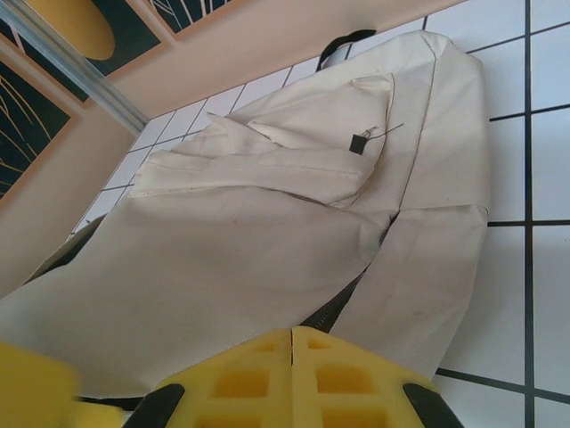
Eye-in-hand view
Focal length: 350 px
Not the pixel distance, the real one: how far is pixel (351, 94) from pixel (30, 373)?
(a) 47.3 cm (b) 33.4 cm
(b) 33.4 cm
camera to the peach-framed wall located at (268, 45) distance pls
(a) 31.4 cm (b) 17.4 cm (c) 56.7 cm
(c) 56.7 cm
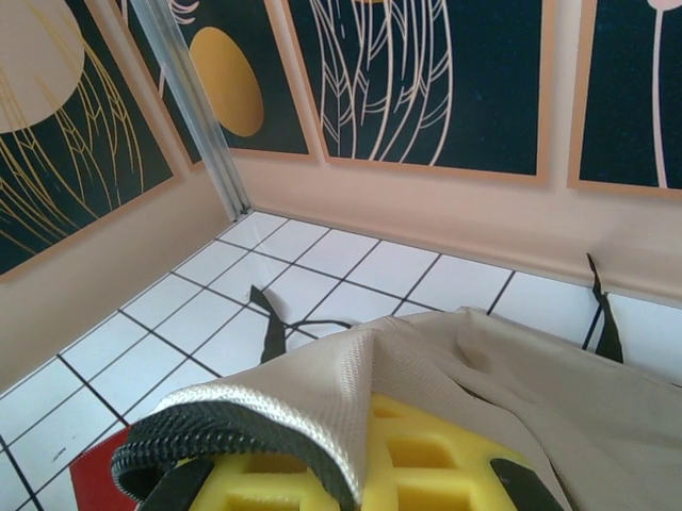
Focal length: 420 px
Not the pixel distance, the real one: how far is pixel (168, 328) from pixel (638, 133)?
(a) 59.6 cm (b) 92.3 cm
(a) 59.6 cm
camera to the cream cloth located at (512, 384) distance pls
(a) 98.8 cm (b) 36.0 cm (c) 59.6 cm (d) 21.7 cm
(b) 36.0 cm
